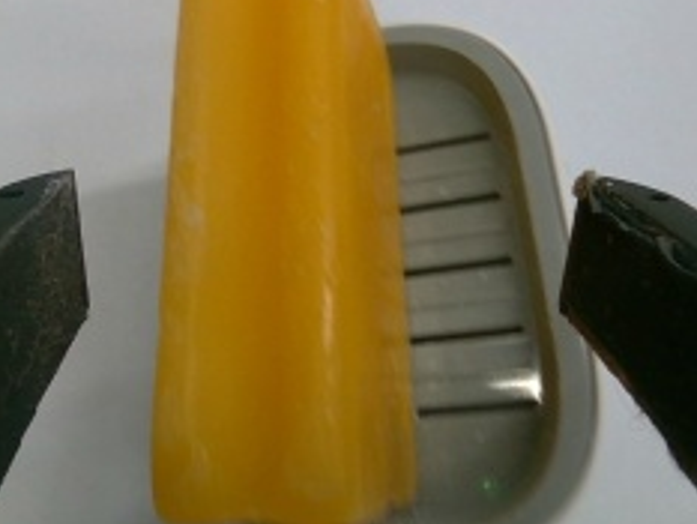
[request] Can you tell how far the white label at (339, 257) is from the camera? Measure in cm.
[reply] white label not found
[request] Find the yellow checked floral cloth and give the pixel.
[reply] not visible
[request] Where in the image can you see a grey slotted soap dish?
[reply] (504, 318)
